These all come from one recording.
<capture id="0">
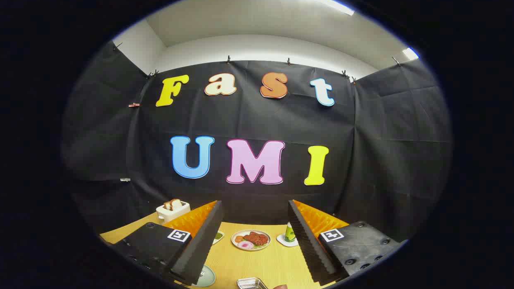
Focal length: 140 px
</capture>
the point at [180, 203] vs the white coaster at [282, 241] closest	the white coaster at [282, 241]
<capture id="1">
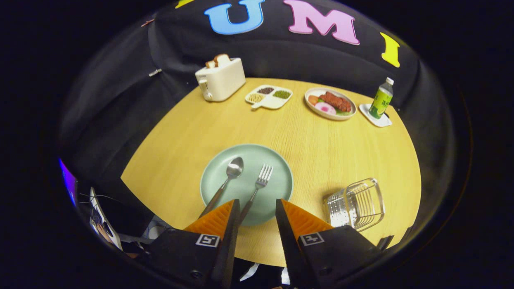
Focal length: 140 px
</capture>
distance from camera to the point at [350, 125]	365 mm
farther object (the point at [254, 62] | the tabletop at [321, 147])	the point at [254, 62]
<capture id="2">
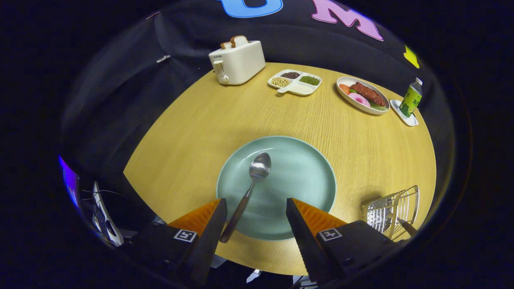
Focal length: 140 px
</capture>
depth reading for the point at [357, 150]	241 mm
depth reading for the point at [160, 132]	399 mm
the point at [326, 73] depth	438 mm
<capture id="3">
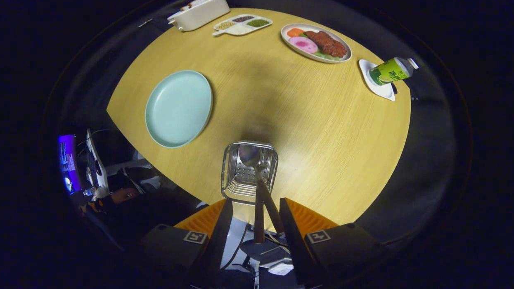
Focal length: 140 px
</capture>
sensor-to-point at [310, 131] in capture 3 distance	275 mm
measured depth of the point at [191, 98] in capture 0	812 mm
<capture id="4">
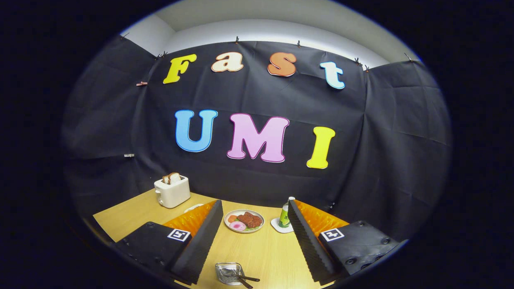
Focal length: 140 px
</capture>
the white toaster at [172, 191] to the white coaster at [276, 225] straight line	585 mm
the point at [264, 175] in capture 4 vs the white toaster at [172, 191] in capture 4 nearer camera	the white toaster at [172, 191] in capture 4
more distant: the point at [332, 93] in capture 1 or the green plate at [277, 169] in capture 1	the point at [332, 93] in capture 1
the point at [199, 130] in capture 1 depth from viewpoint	442 mm
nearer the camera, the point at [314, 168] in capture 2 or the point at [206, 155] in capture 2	the point at [314, 168] in capture 2
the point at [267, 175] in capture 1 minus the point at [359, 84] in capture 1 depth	-183 mm
